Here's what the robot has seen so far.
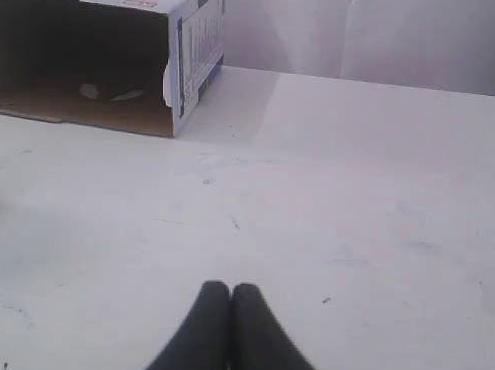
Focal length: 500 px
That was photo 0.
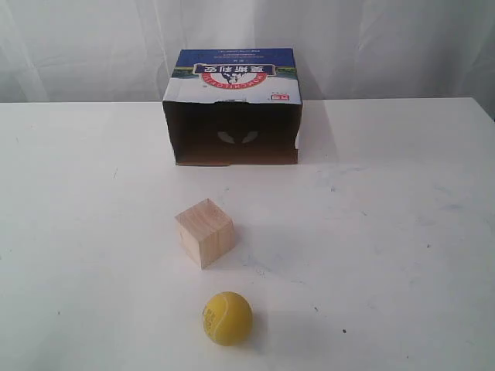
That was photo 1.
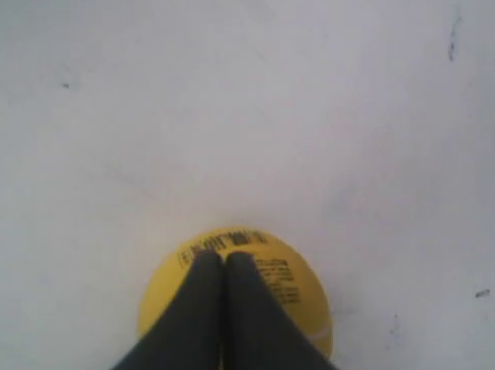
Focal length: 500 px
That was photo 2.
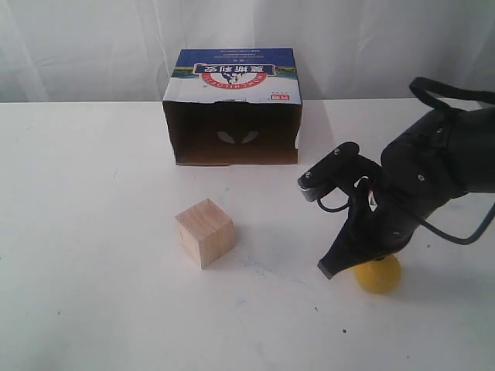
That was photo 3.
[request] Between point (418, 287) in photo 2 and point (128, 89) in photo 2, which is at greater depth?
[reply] Of the two, point (418, 287) in photo 2 and point (128, 89) in photo 2, the farther is point (418, 287) in photo 2.
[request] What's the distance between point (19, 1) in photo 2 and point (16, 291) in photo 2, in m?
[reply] The segment joining point (19, 1) in photo 2 and point (16, 291) in photo 2 has a length of 0.094 m.
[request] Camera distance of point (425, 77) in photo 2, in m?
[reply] The range from the camera to point (425, 77) in photo 2 is 0.196 m.
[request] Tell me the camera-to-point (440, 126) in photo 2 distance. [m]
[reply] The distance from the camera to point (440, 126) in photo 2 is 0.200 m.
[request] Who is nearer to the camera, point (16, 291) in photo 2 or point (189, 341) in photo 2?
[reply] Between point (16, 291) in photo 2 and point (189, 341) in photo 2, the one that comes first in depth is point (189, 341) in photo 2.
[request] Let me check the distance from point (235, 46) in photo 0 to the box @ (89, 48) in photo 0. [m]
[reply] distance from point (235, 46) in photo 0 to the box @ (89, 48) in photo 0 is roughly 0.225 m
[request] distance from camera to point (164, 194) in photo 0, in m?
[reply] Relative to the camera, point (164, 194) in photo 0 sits at a depth of 0.452 m.
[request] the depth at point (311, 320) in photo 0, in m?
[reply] Along the camera's viewing axis, point (311, 320) in photo 0 is 0.343 m out.
